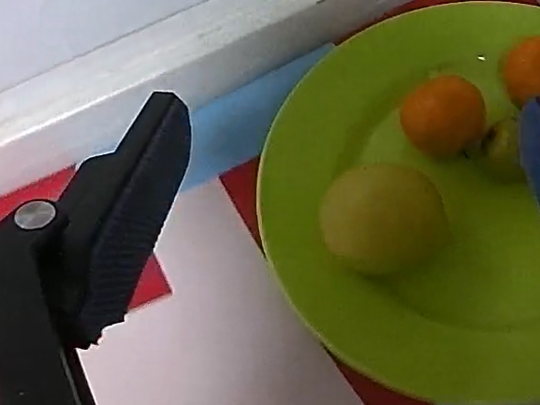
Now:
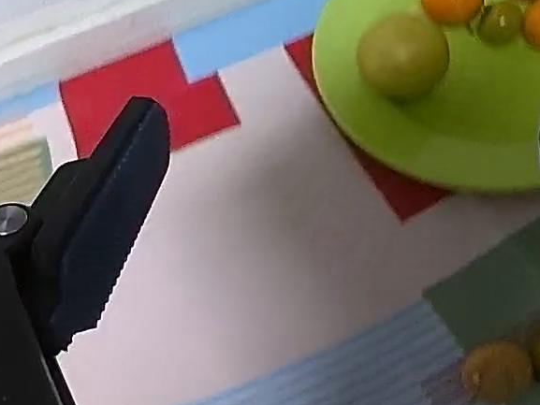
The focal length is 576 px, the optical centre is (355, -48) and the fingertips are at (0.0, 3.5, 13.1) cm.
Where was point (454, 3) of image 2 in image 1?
[445, 126]
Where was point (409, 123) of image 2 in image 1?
[391, 309]
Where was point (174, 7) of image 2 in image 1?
[77, 125]
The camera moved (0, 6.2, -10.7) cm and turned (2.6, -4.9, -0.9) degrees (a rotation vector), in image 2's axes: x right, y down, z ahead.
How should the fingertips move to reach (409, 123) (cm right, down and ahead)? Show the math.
Same point in image 1: (391, 309)
Lens distortion: too large to triangulate
Depth by eye ≈ 30.2 cm
Right of the camera ≈ 2.9 cm
Down from the camera ≈ 9.3 cm
From the fingertips = (right, down, depth) - fingertips = (2.9, 9.3, 30.2) - (0.0, 3.5, 13.1) = (2.9, 5.8, 17.1) cm
Would closing now pinch that exact spot? no
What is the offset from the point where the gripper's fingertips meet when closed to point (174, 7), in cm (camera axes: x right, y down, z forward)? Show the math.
Same point in image 1: (77, 125)
Lens distortion: too large to triangulate
Depth by eye ≈ 36.9 cm
Right of the camera ≈ -12.0 cm
Down from the camera ≈ 3.6 cm
From the fingertips = (right, down, depth) - fingertips = (-12.0, 3.6, 36.9) - (0.0, 3.5, 13.1) = (-12.0, 0.1, 23.8) cm
Would closing now pinch that exact spot? no
